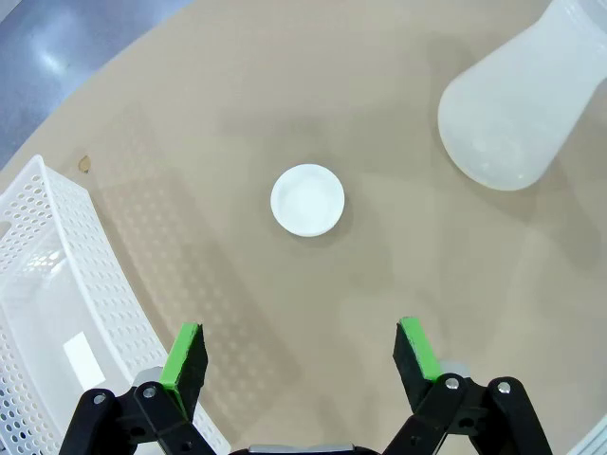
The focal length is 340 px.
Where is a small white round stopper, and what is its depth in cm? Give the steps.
Pixel: (307, 200)
Endpoints: (270, 200), (344, 200)
Apparent size = 344 - 270 = 74 px
Real size ~ 5.4 cm
Distance = focal length * real size / apparent size = 340 * 5.4 / 74 = 24.8 cm
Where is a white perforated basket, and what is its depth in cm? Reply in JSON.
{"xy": [58, 284], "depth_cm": 27.1}
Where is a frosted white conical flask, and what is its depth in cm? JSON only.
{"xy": [516, 115], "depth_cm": 17.0}
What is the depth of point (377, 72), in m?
0.265
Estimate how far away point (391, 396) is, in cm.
23.2
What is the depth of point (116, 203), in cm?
27.4
